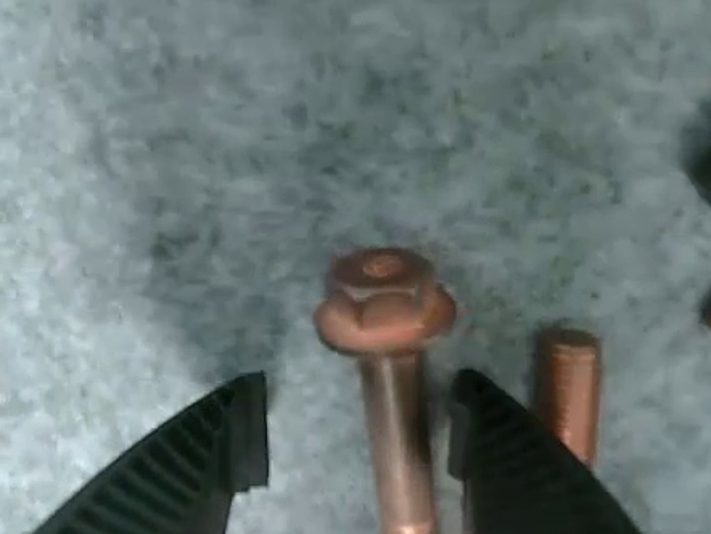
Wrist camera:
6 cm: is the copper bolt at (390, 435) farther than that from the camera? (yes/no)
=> Yes.
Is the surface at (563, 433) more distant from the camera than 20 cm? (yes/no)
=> No.
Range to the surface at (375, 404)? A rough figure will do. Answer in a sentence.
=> It's 11 cm away.
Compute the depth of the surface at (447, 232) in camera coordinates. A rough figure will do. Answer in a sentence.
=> It's roughly 11 cm from the lens.
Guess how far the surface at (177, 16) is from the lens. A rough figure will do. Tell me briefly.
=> 10 cm or so.
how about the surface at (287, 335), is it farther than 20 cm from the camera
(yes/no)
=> No.
